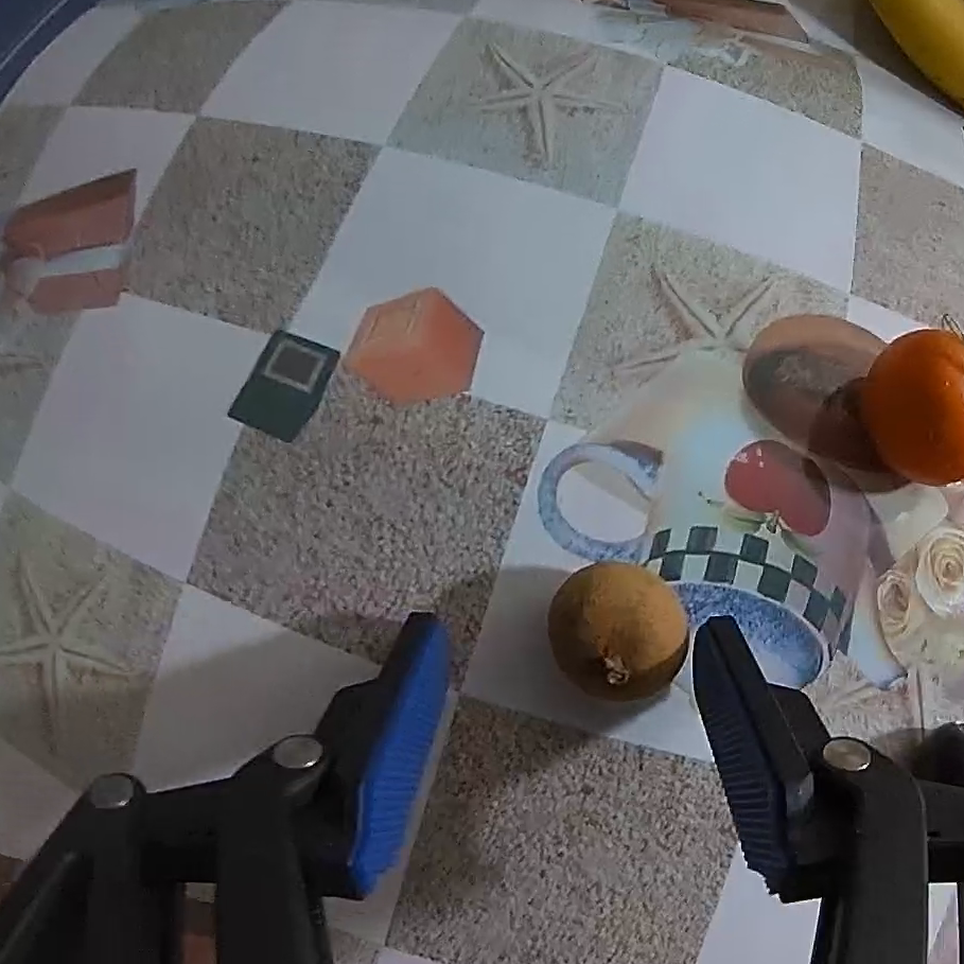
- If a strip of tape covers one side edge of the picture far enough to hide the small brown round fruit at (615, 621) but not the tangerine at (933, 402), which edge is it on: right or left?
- Left.
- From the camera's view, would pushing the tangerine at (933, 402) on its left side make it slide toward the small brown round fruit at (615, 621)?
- No.
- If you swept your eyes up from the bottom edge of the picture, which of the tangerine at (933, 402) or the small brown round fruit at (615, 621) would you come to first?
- The small brown round fruit.
